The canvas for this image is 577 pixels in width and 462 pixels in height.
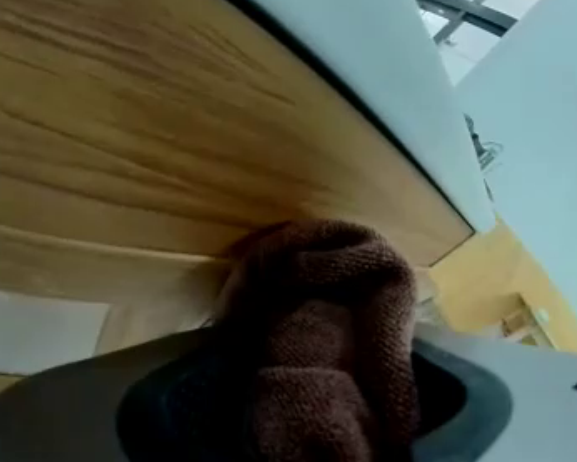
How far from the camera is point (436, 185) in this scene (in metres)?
0.14

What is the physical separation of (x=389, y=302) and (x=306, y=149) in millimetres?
65

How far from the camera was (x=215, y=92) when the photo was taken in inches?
2.59

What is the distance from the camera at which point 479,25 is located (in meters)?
2.10

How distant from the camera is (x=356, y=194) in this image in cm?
11.9

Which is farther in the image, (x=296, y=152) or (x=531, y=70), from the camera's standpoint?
(x=531, y=70)

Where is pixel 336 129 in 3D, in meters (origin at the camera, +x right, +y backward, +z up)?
(0.018, -0.092, 0.040)

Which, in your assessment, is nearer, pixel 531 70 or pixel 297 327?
pixel 297 327

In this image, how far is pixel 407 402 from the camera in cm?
7.1

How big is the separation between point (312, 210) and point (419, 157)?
0.06 m

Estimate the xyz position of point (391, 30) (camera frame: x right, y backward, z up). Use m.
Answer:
(0.032, -0.062, 0.064)

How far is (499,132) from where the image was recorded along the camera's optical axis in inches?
68.75

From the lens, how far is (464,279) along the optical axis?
6.038ft

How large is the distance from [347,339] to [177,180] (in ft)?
0.28

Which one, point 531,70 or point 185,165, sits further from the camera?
point 531,70

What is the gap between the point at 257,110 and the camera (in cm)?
7.6

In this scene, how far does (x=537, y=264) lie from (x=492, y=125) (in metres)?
1.31

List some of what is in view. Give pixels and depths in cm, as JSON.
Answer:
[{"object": "cloth", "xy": [326, 339], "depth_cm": 8.9}]
